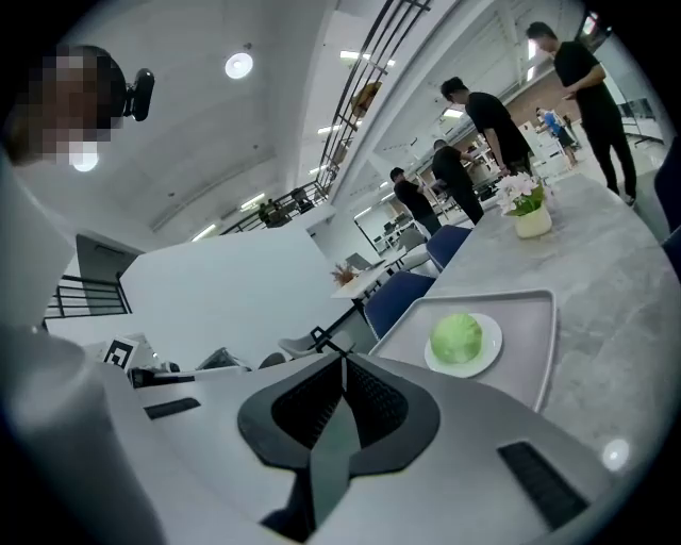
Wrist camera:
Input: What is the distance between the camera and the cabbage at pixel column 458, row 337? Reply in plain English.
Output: I'd estimate 0.8 ft.
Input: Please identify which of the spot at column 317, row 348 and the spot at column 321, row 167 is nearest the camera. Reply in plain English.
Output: The spot at column 317, row 348 is in front.
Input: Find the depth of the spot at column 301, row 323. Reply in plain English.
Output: I'd estimate 8.9 ft.
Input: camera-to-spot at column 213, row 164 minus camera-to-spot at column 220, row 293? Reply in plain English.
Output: Around 3.1 ft deeper.
